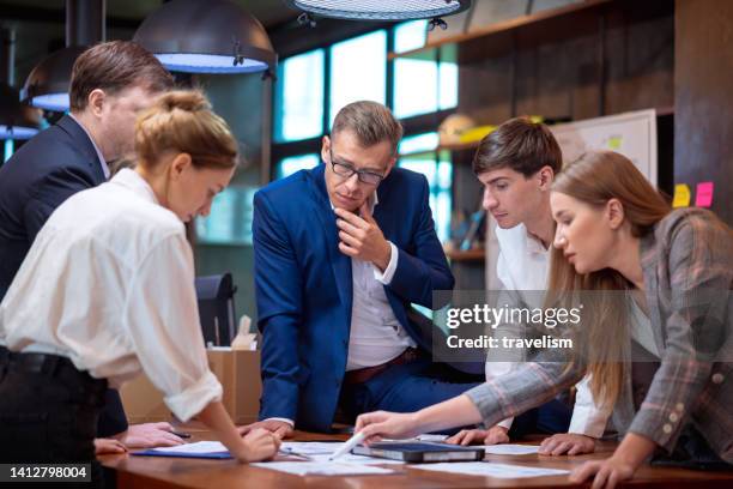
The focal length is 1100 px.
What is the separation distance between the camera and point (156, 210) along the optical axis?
189 cm

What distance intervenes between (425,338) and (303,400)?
39 cm

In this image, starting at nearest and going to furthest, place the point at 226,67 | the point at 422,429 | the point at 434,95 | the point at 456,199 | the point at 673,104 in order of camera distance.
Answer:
the point at 422,429
the point at 226,67
the point at 673,104
the point at 456,199
the point at 434,95

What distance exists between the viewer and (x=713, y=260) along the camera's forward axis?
6.68 feet

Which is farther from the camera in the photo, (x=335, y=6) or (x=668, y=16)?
(x=668, y=16)

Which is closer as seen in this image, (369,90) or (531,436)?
(531,436)

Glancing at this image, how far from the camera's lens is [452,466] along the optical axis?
2141mm

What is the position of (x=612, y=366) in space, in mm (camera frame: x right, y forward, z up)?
(517, 2307, -255)

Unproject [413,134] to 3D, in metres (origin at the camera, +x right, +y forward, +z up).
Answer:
(0.32, 7.52, 0.75)

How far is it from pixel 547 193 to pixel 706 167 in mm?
1621

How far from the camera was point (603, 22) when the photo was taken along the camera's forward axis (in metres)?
5.41

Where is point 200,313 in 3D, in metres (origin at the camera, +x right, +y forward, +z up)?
(-0.65, 4.29, -0.27)

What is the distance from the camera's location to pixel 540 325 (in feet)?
9.14

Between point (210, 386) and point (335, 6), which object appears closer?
point (210, 386)

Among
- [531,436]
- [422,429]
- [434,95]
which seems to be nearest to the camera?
[422,429]

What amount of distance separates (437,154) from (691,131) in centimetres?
197

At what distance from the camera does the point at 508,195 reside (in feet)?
9.80

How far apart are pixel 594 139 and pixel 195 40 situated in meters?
2.20

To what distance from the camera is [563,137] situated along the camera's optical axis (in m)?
5.30

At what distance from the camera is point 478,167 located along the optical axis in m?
3.03

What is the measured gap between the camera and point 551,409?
306 cm

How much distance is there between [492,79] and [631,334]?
4001mm

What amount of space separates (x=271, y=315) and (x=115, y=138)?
2.31 feet
